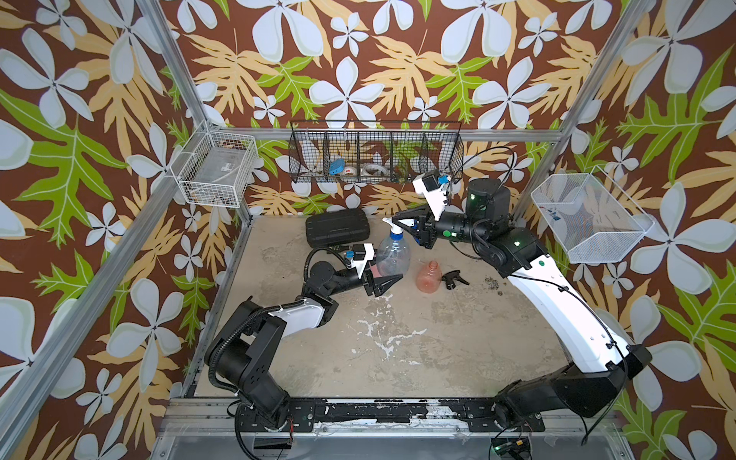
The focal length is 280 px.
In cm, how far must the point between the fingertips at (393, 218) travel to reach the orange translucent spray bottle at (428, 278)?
46.3
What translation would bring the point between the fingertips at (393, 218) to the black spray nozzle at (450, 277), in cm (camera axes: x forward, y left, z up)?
40.1, -24.9, -17.8
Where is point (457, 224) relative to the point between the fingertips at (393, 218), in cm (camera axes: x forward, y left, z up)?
-8.3, -11.8, -1.8
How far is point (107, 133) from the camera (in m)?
0.584
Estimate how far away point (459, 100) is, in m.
0.882
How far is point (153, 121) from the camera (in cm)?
72.0
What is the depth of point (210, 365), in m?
0.470
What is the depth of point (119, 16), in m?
0.625
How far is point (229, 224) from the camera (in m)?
1.142
